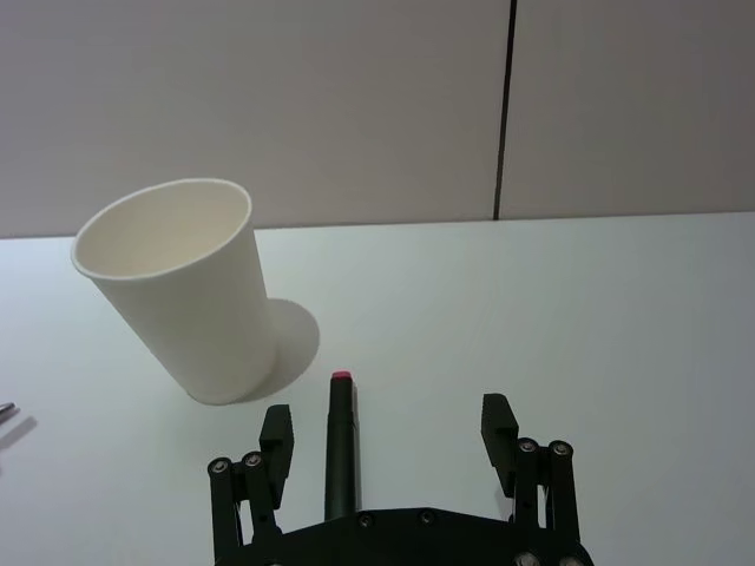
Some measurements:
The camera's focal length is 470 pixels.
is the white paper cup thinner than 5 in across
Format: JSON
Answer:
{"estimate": true}
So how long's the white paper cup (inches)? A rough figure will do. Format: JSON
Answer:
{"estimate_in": 5}
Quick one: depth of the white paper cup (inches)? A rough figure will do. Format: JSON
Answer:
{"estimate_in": 11}
